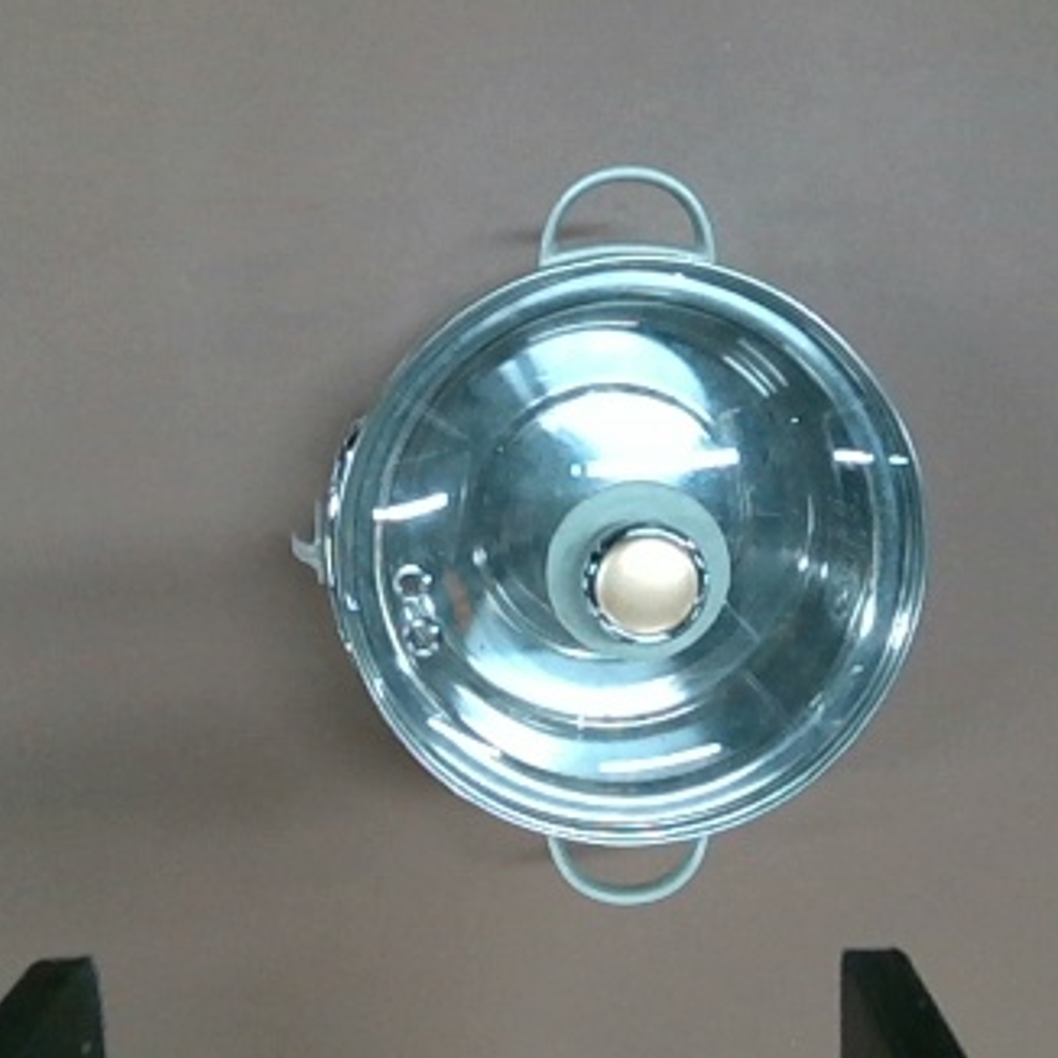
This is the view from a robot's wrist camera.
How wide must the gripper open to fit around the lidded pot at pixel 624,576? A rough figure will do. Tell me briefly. roughly 250 millimetres
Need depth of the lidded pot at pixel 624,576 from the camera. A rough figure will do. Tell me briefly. Somewhere near 457 millimetres.
